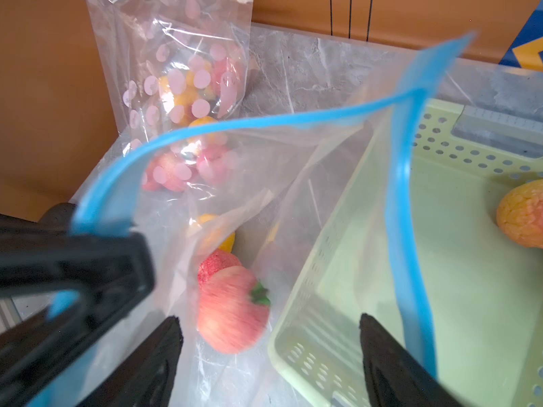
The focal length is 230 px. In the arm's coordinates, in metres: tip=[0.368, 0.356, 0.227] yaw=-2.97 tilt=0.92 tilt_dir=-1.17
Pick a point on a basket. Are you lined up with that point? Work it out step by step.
Basket: pixel (515, 169)
Going straight down, the gripper lands at: (318, 317)
Gap right in the image ≈ 0.222 m
Gap up in the image ≈ 0.137 m
Image right, in the arm's axes = (cos(yaw), sin(yaw)) = (cos(-2.97), sin(-2.97)) = (-0.985, -0.171)
Image up, in the arm's axes = (-sin(yaw), cos(yaw)) = (0.171, -0.985)
Move = gap right · image right + gap up · image up = 0.222 · (-0.985, -0.171) + 0.137 · (0.171, -0.985) = (-0.195, -0.173) m
Goal = tip + move = (0.368, 0.356) + (-0.195, -0.173) = (0.173, 0.183) m
Distance to move = √((-0.195)² + (-0.173)²) = 0.261 m
Lined up (within 0.02 m)? 0.261 ≥ 0.02, so no
